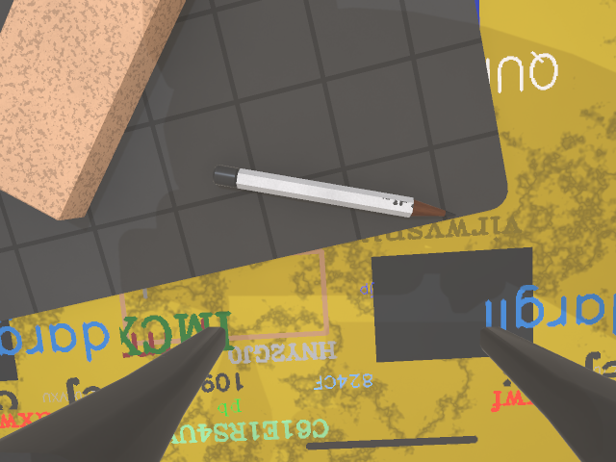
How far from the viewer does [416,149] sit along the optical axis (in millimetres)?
184

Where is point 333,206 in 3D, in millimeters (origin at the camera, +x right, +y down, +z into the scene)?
(12, -11, 188)

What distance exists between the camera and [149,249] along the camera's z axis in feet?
0.636

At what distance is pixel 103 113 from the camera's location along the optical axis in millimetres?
166

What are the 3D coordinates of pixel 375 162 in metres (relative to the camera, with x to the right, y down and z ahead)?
(0.031, -0.032, 0.185)

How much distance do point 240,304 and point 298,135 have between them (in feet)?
0.282

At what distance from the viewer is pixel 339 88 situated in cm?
18.2

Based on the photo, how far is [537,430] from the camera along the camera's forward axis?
0.199m

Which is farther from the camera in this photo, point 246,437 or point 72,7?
point 246,437

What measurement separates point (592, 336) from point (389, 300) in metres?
0.098

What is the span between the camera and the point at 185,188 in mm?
190

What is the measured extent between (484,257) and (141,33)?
0.179 meters

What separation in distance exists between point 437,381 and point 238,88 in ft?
0.556

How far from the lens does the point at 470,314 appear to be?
0.194 m

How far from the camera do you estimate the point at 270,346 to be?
199 millimetres

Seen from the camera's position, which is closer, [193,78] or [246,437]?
[193,78]
